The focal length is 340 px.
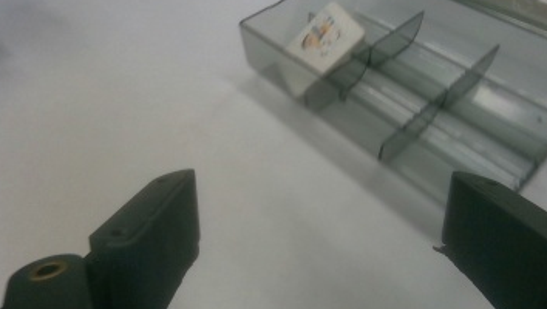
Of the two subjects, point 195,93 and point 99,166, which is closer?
point 99,166

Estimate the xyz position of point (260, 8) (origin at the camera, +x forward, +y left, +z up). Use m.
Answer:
(0.313, 0.012, 0.134)

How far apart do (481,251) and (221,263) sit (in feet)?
0.423

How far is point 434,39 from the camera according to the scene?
0.852 feet

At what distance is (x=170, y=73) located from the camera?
0.883ft

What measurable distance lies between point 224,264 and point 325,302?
5.5cm

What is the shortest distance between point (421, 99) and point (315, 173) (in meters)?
0.093

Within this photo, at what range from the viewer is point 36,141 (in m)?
0.240

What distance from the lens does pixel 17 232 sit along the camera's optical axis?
0.197 m

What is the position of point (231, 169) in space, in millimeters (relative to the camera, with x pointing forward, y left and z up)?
(210, 26, -9)

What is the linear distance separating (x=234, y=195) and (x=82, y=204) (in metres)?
0.090

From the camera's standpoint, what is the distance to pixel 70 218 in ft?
0.653

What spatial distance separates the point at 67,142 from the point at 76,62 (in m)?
0.091

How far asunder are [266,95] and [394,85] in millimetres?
92

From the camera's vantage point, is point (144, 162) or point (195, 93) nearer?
point (144, 162)

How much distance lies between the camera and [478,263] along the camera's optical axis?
8.1 centimetres

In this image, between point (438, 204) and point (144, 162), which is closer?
point (438, 204)

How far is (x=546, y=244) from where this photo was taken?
6.2cm

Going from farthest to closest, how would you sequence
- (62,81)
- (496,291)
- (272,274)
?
(62,81)
(272,274)
(496,291)

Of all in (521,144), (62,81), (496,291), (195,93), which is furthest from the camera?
(62,81)

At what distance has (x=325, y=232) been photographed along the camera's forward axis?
18.2 centimetres

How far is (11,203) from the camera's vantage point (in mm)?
210

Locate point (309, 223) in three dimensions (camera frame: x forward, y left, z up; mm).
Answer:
(186, -21, -38)
